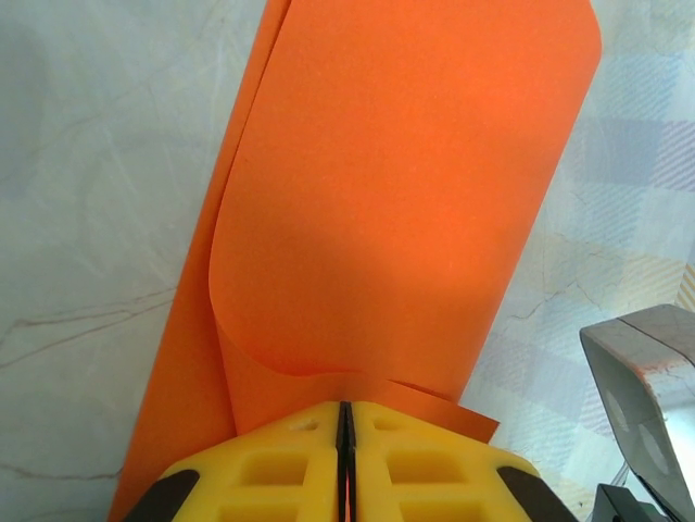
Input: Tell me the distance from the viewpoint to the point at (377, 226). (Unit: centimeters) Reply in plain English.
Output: The estimated depth of the point at (377, 226) from the camera is 8.9 centimeters.
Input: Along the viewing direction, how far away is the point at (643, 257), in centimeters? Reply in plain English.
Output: The distance from the camera to the point at (643, 257) is 29.7 centimeters.
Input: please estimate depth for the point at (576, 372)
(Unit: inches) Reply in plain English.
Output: Relative to the camera, the point at (576, 372) sits at a depth of 9.4 inches.
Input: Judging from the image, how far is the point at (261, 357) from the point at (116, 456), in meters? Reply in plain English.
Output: The distance separating the point at (261, 357) and the point at (116, 456) is roughly 0.026 meters.
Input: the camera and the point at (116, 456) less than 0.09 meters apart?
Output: yes
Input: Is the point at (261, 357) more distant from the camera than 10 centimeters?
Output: no
